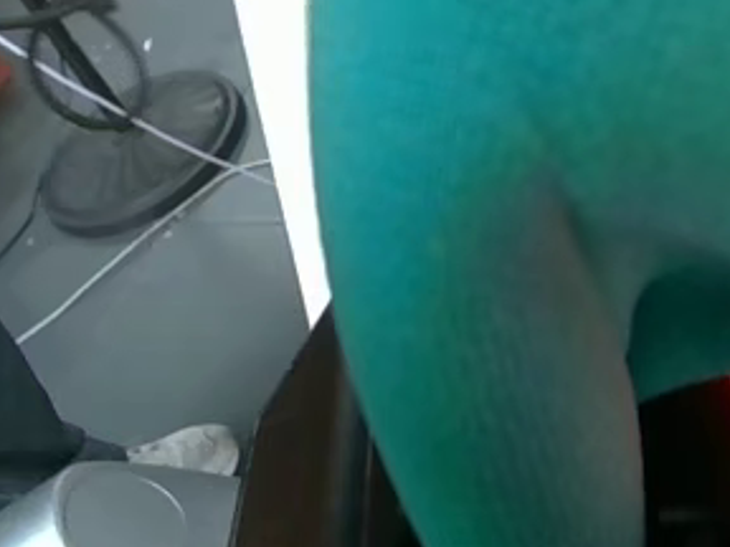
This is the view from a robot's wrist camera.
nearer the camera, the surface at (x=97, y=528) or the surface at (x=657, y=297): surface at (x=657, y=297)
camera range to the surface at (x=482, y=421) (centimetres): 6
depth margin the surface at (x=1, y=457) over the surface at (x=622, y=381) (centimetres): 87
